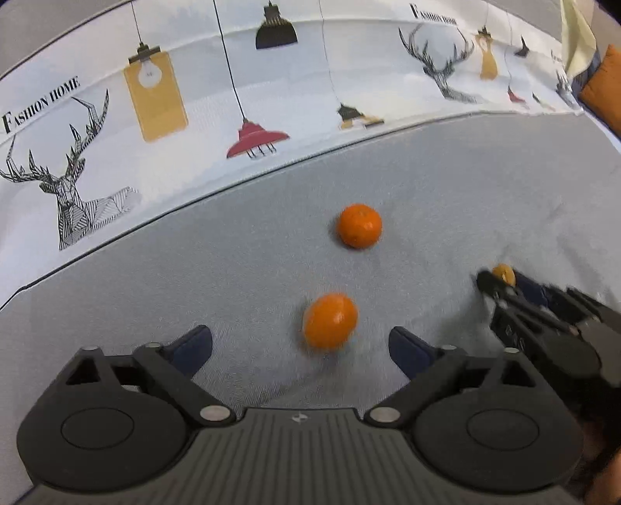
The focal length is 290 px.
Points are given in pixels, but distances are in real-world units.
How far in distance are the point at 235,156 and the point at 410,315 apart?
254 millimetres

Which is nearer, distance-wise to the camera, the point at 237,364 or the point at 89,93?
the point at 237,364

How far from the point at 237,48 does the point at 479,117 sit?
377 mm

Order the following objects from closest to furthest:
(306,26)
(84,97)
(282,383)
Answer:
(282,383)
(84,97)
(306,26)

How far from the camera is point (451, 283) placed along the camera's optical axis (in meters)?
0.217

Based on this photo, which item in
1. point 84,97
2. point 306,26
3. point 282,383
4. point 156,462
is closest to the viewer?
point 156,462

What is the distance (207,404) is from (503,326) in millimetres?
172

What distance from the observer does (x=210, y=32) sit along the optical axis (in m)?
0.258

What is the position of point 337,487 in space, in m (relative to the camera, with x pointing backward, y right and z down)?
(-0.037, 0.006, 0.038)

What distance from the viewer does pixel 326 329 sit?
18.3 cm

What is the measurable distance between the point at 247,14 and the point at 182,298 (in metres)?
0.338

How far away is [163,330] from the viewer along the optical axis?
204 mm

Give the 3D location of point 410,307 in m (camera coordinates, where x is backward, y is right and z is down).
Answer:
(-0.209, 0.083, 0.037)

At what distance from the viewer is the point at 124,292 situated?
0.222m

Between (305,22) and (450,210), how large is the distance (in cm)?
30.1

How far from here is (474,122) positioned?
35.1 cm

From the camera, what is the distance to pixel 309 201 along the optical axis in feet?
0.889

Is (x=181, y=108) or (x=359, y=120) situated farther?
(x=359, y=120)

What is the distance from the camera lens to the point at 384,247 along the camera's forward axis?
0.241 meters

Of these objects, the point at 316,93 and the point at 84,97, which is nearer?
the point at 84,97

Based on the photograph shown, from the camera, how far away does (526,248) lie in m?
0.232

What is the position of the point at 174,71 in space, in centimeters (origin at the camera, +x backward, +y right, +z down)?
(-27.1, -15.5, -22.8)

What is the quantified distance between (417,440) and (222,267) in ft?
0.691
